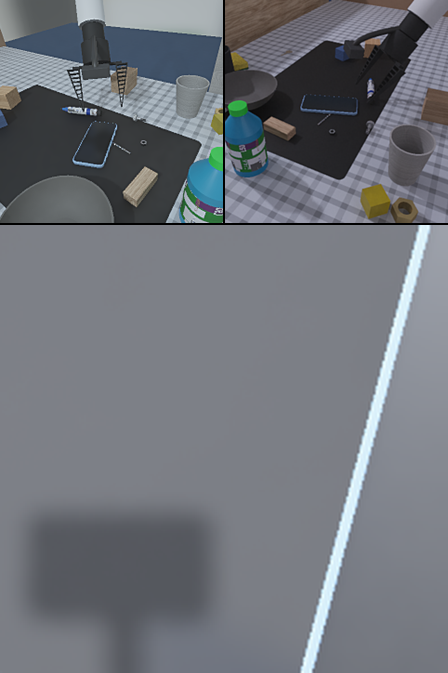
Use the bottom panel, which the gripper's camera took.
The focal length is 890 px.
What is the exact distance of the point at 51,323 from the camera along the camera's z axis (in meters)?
0.144

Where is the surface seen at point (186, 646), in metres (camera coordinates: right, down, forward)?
(-0.006, 0.031, 0.140)

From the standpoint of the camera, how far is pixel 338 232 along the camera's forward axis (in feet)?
0.496

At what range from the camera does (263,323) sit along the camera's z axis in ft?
0.485

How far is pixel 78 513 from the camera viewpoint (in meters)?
0.140

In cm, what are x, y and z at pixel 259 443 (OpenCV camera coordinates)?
(0.5, -0.1, 14.5)

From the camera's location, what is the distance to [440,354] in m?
0.159

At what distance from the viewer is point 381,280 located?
0.151 metres

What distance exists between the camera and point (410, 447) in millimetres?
156

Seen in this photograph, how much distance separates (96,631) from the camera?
0.454 ft

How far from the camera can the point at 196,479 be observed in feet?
0.470
